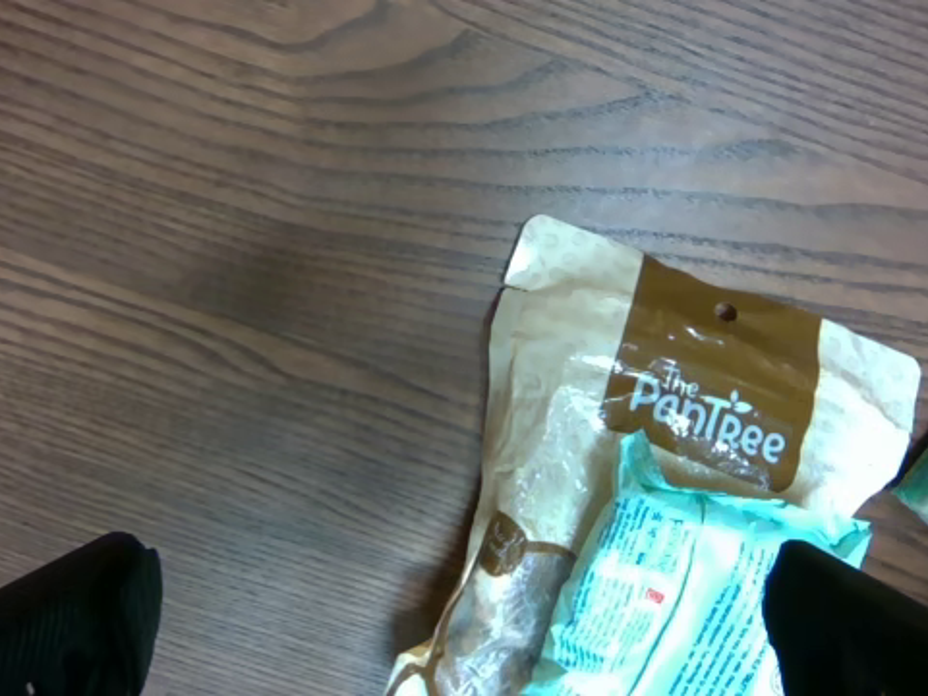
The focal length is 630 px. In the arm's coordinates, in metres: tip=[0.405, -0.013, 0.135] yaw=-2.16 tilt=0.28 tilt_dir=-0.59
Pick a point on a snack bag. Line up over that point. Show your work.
Snack bag: pixel (700, 445)
Where the gripper would land: (448, 375)
Offset right in the image ≈ 0.083 m
Offset up in the image ≈ -0.017 m
Image right, in the arm's axes = (cos(yaw), sin(yaw)) = (cos(-2.16), sin(-2.16)) = (-0.556, -0.831)
Image up, in the arm's axes = (-sin(yaw), cos(yaw)) = (0.831, -0.556)
Move = offset right * image right + offset up * image up = 0.083 * (-0.556, -0.831) + (-0.017) * (0.831, -0.556) = (-0.060, -0.060) m
Goal = tip + move = (0.405, -0.013) + (-0.060, -0.060) = (0.345, -0.073) m
Distance to move = sqrt((-0.060)^2 + (-0.060)^2) = 0.085 m
Lined up before the move (within 0.02 m)? 0.085 >= 0.02, so no
